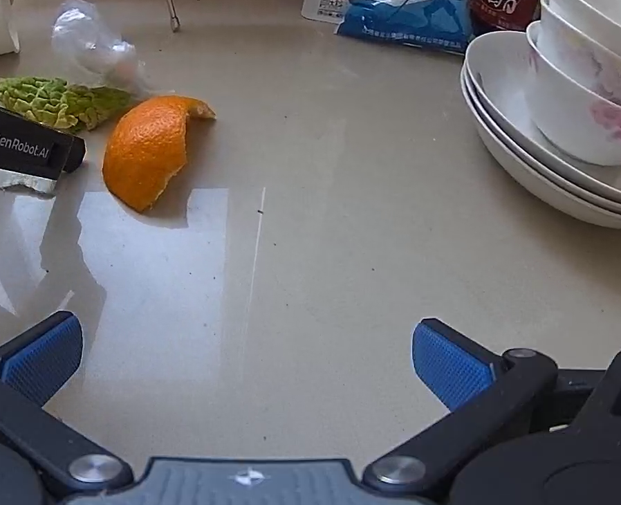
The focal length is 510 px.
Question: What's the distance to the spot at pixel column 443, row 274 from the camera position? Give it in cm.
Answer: 24.2

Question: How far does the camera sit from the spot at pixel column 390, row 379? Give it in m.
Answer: 0.202

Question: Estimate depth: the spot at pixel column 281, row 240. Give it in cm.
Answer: 24.0

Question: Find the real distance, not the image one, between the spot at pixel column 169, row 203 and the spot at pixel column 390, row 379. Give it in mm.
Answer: 132

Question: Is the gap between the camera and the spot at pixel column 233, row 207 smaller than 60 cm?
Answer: yes

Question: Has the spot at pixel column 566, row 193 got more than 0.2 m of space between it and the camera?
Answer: yes

